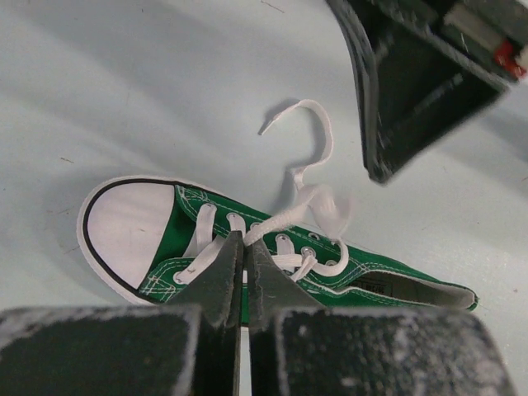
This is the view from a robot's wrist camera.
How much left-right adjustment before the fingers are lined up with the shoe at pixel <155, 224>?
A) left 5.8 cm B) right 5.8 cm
A)
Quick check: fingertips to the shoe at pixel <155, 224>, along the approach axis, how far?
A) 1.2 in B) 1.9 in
B)
